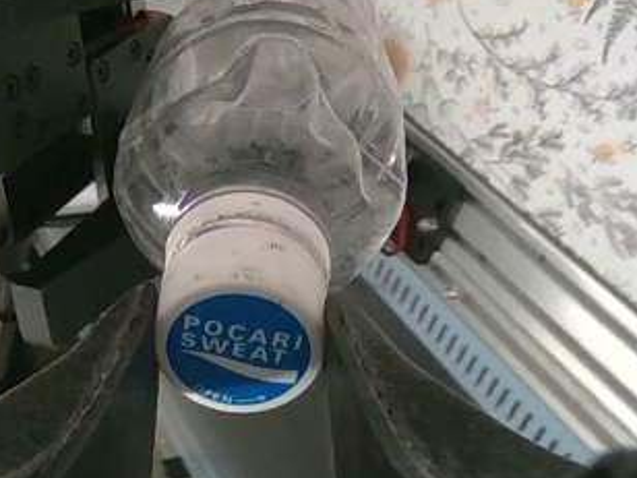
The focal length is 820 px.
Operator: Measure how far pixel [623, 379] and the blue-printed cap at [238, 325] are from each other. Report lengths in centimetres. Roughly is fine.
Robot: The distance of pixel [623, 379] from the blue-printed cap at [238, 325] is about 42 cm.
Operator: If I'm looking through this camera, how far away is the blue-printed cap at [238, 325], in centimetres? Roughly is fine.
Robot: Relative to the camera, the blue-printed cap at [238, 325] sits at a depth of 13 cm.
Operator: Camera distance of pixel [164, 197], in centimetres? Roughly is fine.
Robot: In this image, the depth of pixel [164, 197] is roughly 17 cm.
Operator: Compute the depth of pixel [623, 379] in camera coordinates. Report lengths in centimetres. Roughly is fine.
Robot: Pixel [623, 379] sits 50 cm from the camera.
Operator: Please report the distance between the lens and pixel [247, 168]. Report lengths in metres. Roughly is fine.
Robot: The depth of pixel [247, 168] is 0.16 m.
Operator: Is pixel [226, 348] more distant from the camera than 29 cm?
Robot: No.
